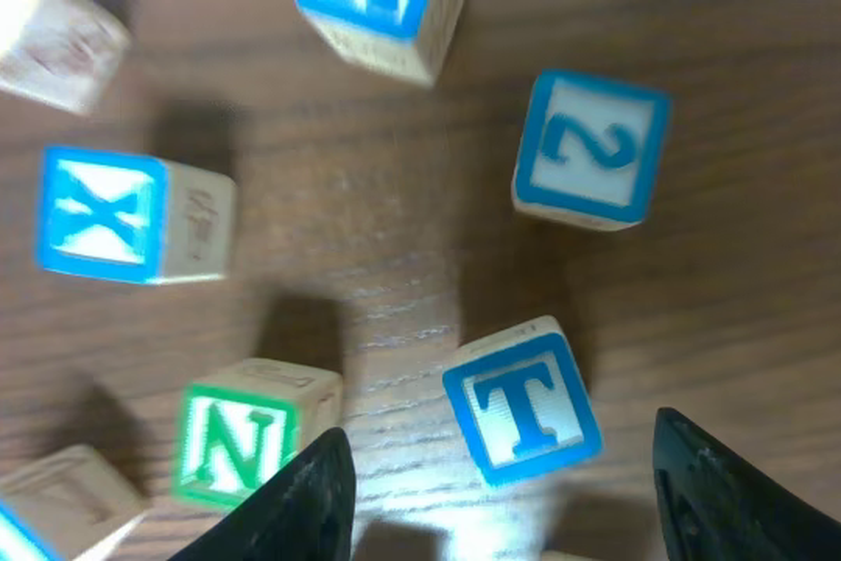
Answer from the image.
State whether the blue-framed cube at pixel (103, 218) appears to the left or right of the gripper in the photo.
Left
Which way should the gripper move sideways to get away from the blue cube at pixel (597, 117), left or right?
Left
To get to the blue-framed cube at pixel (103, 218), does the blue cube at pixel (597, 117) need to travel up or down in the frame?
Down
